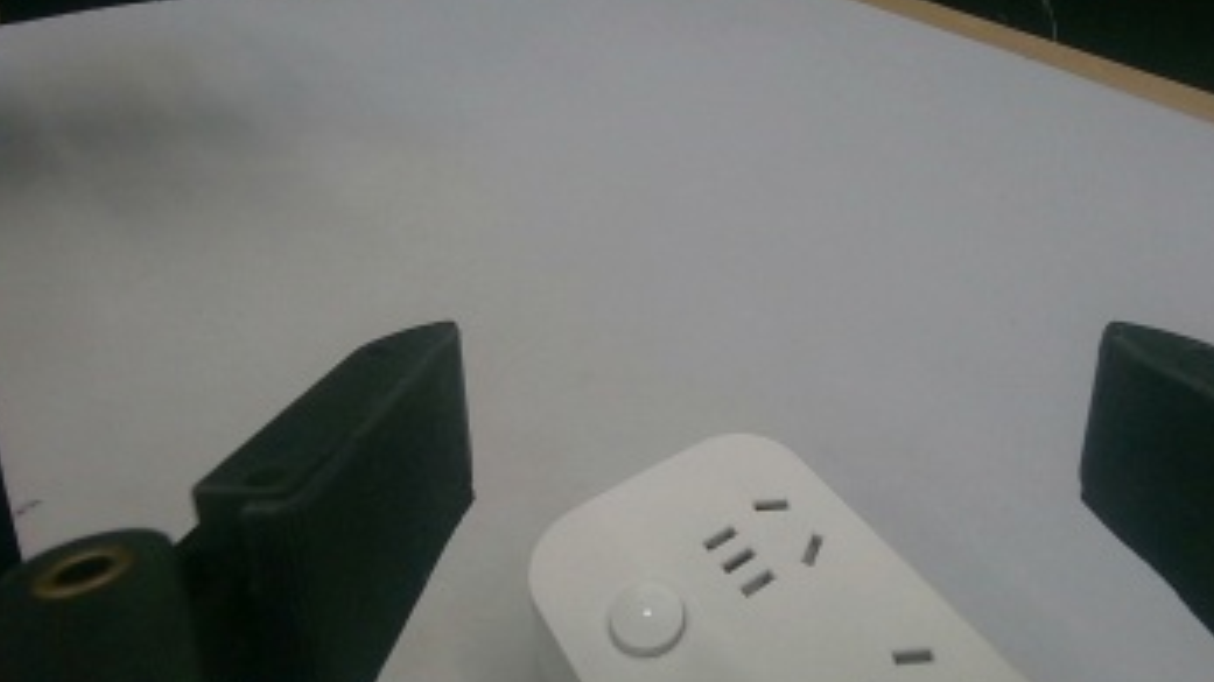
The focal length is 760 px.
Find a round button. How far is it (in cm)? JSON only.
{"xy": [648, 617], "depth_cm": 14.6}
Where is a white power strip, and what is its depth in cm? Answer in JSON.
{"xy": [739, 617], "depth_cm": 14.8}
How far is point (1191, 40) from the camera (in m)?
1.663
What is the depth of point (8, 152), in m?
0.332
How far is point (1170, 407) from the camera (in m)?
0.081
